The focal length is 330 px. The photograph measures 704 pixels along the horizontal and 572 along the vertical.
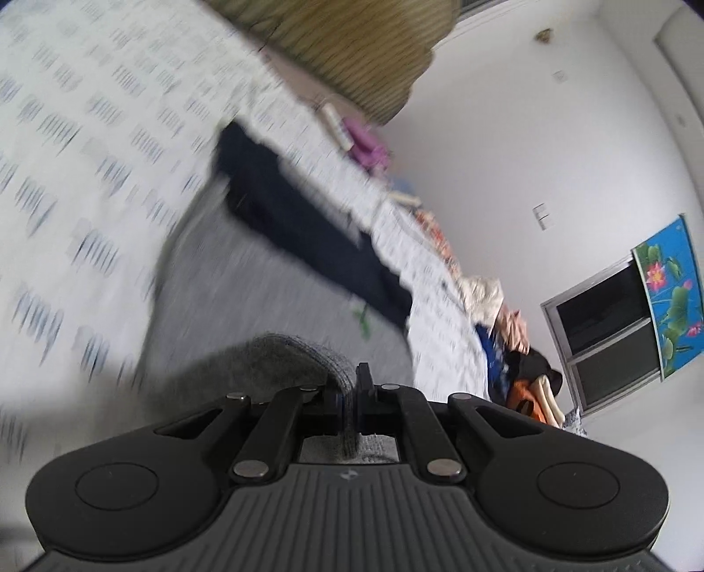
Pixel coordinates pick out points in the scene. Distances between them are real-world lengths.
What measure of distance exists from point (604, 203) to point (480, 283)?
158.8 cm

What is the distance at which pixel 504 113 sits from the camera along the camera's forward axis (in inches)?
72.54

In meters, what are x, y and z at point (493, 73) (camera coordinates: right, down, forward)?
(1.027, -1.549, 1.777)

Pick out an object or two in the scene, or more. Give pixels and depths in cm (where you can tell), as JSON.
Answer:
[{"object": "dark navy band", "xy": [308, 229]}, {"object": "grey knit garment", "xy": [282, 282], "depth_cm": 33.9}]

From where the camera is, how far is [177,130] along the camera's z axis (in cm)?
28.8

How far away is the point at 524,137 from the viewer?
1843 millimetres

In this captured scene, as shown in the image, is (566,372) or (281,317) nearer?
(281,317)

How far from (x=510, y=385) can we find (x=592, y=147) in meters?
1.85

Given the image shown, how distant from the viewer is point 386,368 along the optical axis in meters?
0.45

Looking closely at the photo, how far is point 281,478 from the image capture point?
0.06 meters

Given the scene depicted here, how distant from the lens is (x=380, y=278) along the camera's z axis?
1.890 feet

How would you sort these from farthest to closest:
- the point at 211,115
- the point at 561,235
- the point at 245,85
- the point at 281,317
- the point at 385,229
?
1. the point at 561,235
2. the point at 385,229
3. the point at 245,85
4. the point at 211,115
5. the point at 281,317

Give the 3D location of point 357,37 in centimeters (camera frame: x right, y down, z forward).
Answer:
(3.9, -104.0, 104.4)

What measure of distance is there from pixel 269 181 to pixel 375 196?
0.46 metres

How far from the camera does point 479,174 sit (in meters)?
2.01

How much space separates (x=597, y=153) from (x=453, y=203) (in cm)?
119.8

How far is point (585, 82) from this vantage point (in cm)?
154.7

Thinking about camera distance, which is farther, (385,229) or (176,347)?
(385,229)
